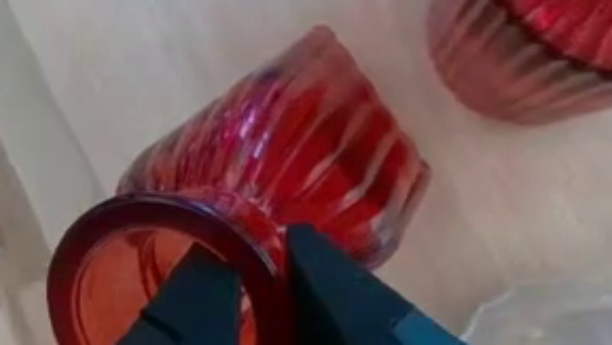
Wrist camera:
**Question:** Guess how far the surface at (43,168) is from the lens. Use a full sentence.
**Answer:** Looking through the camera, the surface at (43,168) is about 14.5 in away.

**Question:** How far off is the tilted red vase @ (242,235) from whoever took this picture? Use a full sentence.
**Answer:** The estimated depth of the tilted red vase @ (242,235) from the camera is 3.8 in.

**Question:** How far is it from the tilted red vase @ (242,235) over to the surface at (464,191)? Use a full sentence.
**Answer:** Measured point to point, the tilted red vase @ (242,235) and the surface at (464,191) are 5.1 in apart.

